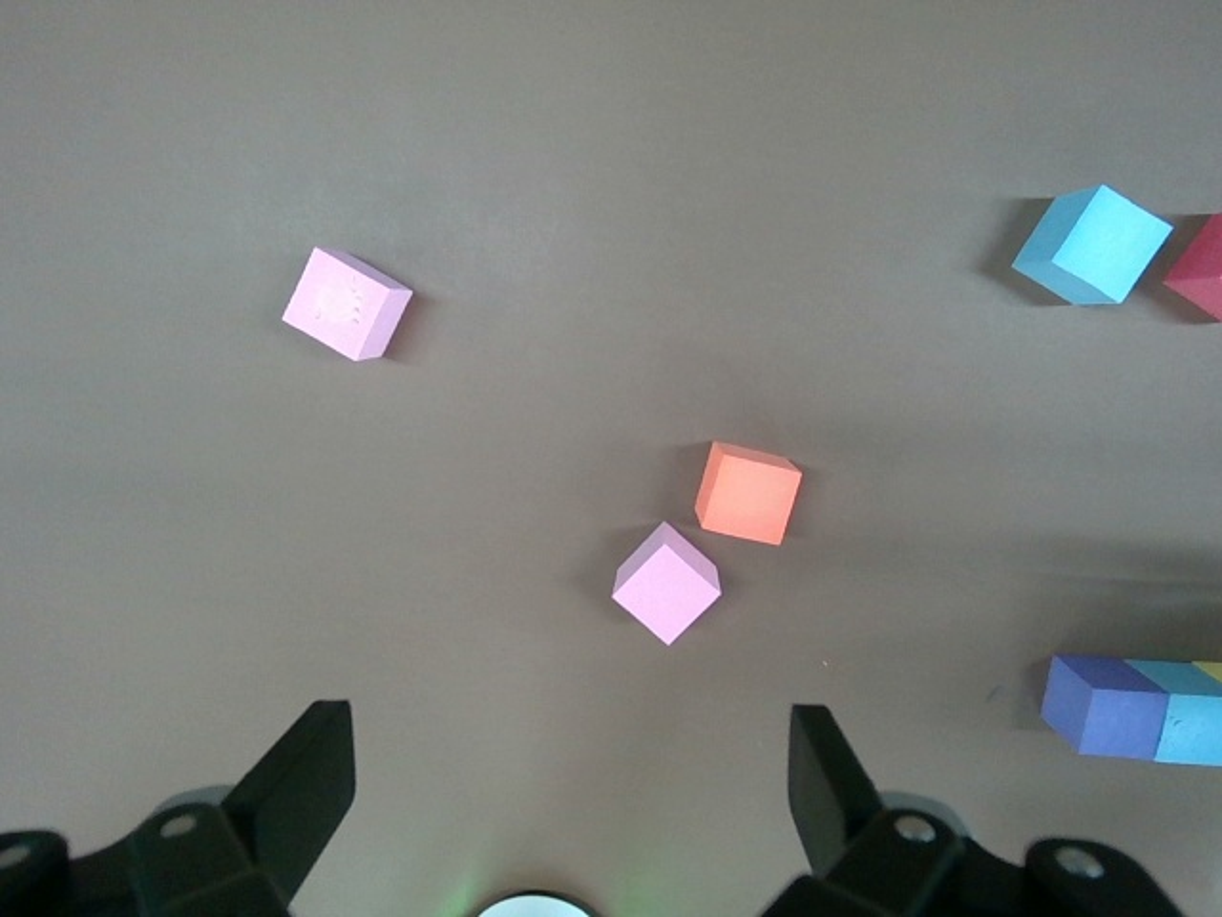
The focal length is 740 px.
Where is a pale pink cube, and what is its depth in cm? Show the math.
Location: (665, 583)
Opposite edges: (636, 619), (697, 550)
Size in pixels = √((697 - 636)² + (619 - 550)²) = 92 px
True size ≈ 7.3 cm
Depth = focal length × true size / size in pixels = 740 × 7.3 / 92 = 58.7 cm
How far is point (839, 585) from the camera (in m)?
0.635
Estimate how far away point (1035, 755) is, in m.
0.663
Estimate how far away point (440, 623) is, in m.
0.652
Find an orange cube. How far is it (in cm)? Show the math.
Location: (749, 493)
Opposite edges: (701, 483), (794, 506)
Size in pixels = √((794 - 701)² + (506 - 483)²) = 96 px
True size ≈ 7.2 cm
Depth = focal length × true size / size in pixels = 740 × 7.2 / 96 = 55.5 cm
